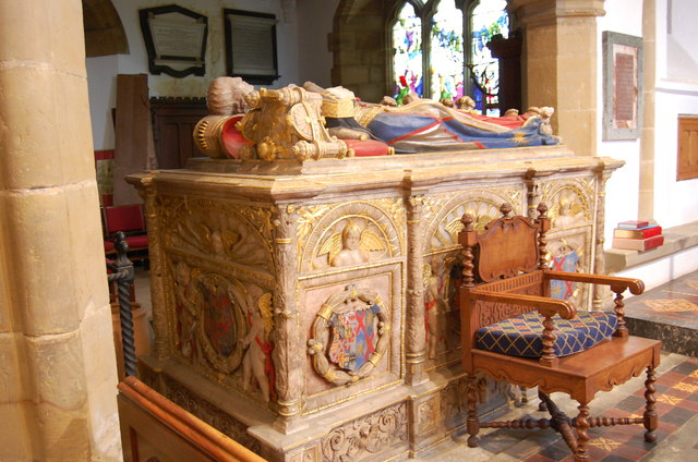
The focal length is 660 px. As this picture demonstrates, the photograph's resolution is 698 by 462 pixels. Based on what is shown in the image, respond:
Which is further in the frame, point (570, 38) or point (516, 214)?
point (570, 38)

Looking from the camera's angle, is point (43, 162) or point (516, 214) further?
point (516, 214)

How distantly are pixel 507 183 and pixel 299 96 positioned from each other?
4.42ft

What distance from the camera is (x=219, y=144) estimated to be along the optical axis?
3299 millimetres

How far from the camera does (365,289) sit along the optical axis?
2996mm

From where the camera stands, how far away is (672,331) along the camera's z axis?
14.6 feet

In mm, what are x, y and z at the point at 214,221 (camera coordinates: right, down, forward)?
(-626, -43, 3088)

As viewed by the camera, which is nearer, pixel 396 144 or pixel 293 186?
pixel 293 186

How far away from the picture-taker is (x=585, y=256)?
13.8 feet

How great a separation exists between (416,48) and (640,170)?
3648mm

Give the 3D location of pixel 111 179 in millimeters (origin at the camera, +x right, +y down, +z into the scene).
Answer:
(-2680, -585, 7504)

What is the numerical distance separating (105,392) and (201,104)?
666 cm

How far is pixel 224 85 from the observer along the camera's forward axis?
3477 mm

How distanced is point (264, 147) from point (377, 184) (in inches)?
20.8

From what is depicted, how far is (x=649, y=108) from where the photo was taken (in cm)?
592

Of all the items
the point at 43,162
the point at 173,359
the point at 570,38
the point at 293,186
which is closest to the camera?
the point at 43,162

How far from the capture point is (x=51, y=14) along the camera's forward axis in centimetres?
154

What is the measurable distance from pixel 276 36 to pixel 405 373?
6.78 metres

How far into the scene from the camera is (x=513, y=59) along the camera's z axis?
18.4 feet

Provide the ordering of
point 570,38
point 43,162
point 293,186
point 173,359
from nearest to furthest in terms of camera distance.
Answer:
1. point 43,162
2. point 293,186
3. point 173,359
4. point 570,38

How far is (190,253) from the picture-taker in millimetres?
3297

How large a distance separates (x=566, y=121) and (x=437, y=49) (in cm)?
371

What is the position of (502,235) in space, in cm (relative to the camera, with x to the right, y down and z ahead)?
(77, 2, 333)
